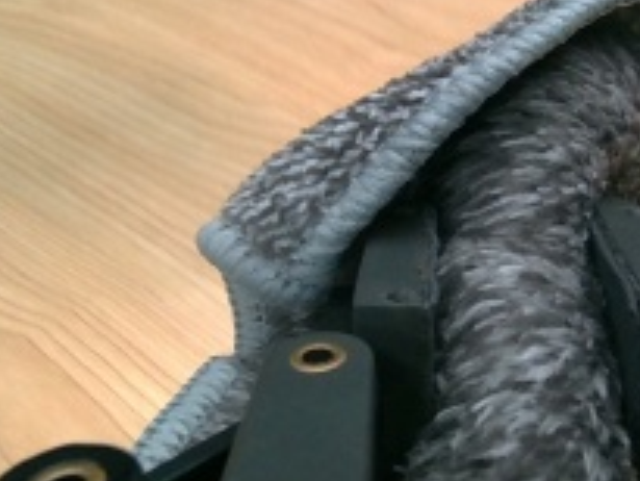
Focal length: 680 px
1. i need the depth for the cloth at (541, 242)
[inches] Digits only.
3.3
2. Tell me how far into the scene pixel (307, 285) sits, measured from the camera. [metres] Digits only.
0.090
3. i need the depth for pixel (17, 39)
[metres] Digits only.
0.367
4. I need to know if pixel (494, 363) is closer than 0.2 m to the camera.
yes
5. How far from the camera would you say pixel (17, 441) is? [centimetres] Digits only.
18.8
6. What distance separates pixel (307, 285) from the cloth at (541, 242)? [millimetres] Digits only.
31
